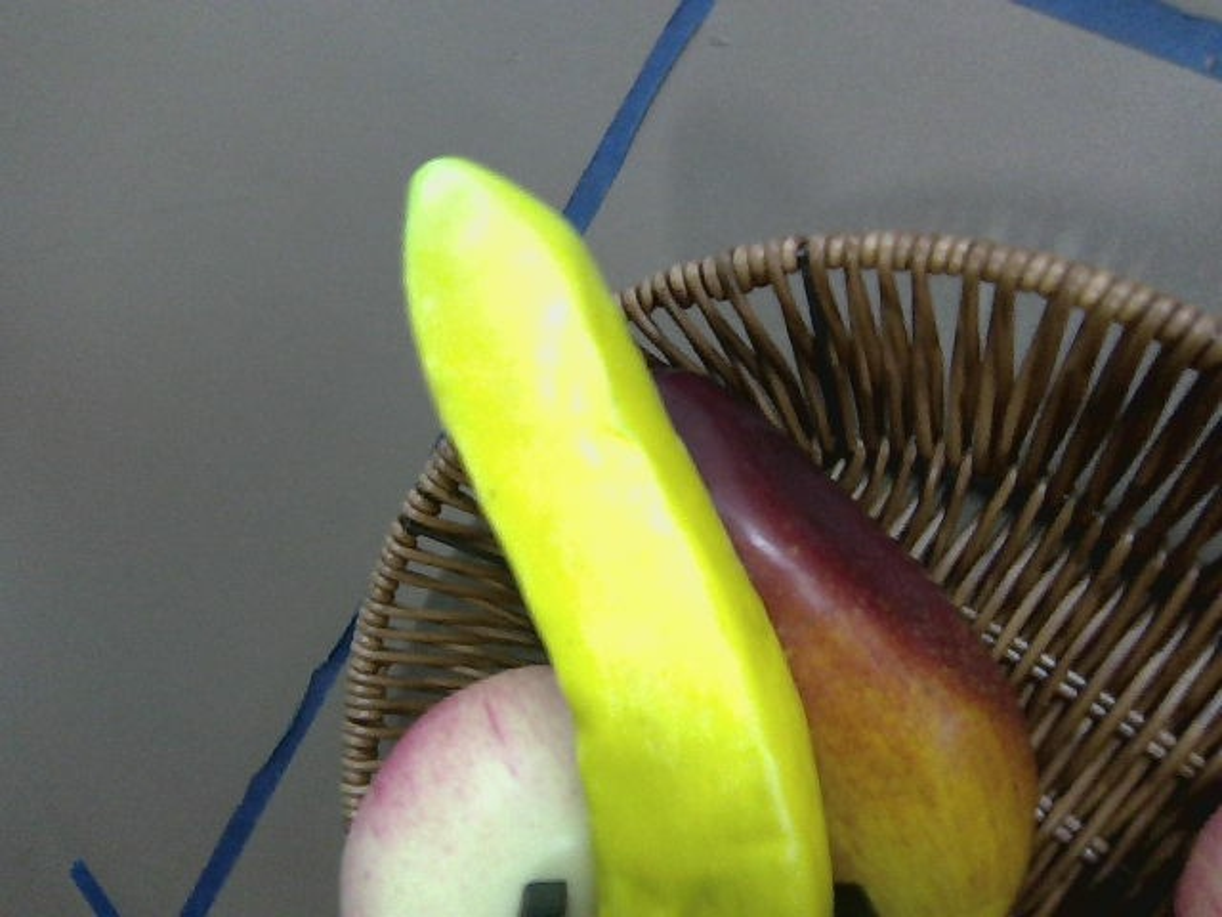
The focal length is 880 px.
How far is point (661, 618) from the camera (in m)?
0.123
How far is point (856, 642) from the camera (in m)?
0.139
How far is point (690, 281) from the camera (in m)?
0.176
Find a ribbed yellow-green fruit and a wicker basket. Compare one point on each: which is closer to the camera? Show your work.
Ribbed yellow-green fruit: at (659, 639), depth ≈ 12.2 cm
Wicker basket: at (1016, 405), depth ≈ 16.9 cm
Comparison: 12.2 < 16.9
Closer: ribbed yellow-green fruit
